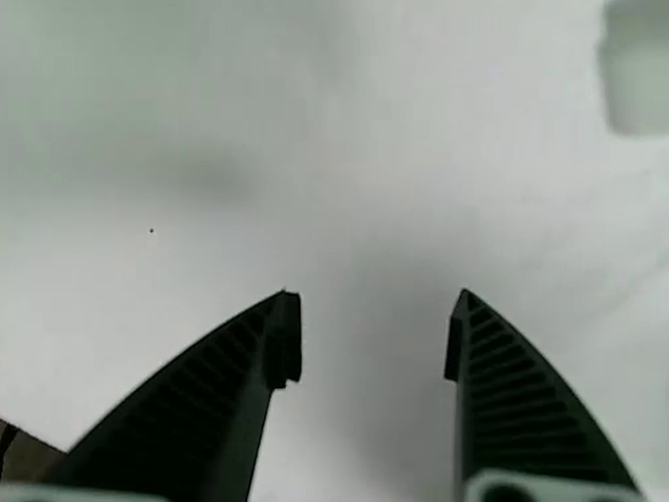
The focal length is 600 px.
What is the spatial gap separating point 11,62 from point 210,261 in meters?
0.072

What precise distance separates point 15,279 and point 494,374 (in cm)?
14.0

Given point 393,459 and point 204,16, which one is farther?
point 393,459

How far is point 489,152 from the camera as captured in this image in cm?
16.2

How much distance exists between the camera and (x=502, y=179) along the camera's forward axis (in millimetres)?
166

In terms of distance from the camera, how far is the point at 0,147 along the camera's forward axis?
6.15 inches

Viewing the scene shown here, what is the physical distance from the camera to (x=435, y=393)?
0.202m

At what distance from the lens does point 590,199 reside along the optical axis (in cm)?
16.9

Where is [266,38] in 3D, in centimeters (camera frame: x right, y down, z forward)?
(-1.7, -5.2, 14.5)

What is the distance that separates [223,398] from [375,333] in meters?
0.095

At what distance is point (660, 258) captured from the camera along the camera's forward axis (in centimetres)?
17.9

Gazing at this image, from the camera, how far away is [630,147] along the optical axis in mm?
162

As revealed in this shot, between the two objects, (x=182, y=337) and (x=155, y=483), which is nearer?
(x=155, y=483)

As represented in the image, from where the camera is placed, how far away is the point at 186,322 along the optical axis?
0.185 m

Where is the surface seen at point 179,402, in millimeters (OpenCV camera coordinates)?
(-25, 24, 97)

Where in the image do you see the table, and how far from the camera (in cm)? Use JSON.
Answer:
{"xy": [170, 107], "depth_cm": 15.3}

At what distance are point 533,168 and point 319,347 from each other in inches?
3.29

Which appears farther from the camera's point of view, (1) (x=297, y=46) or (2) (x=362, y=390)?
(2) (x=362, y=390)
